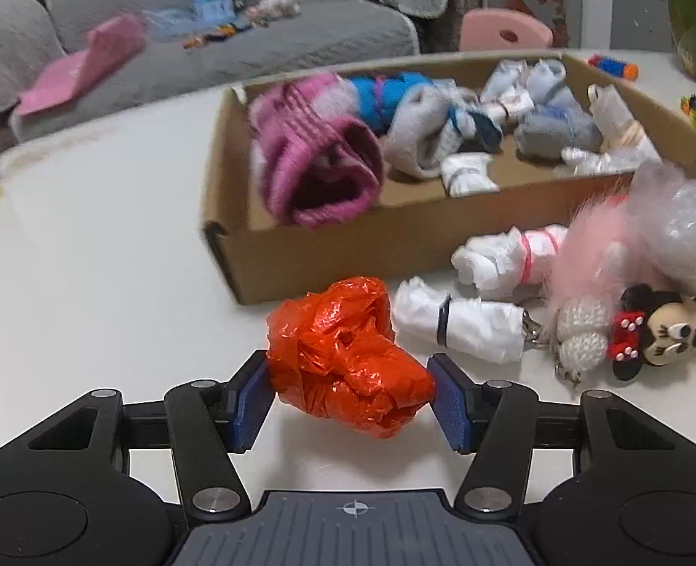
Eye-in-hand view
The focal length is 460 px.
- Locate a white table with one point. Don't guess: give "can't see it" if it isn't shown.
- (x=49, y=271)
- What's the camera depth reading for the mouse doll keychain near (x=663, y=326)? Don't guess: give "can't see it" if it isn't shown.
- About 6.1 inches.
- I want to know how far the spot at (x=353, y=151) is from the camera.
- About 9.1 inches.
- Farther one, the spot at (x=458, y=130) or the crumpled orange plastic bag near (x=353, y=360)? Don't guess: give "can't see it" if it isn't shown.
- The spot at (x=458, y=130).
- For this image, determine the depth of the cardboard box near (x=418, y=234). Don't guess: give "can't see it" if it isn't shown.
- About 8.7 inches.
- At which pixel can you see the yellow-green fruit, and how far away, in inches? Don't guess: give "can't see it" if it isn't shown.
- can't see it
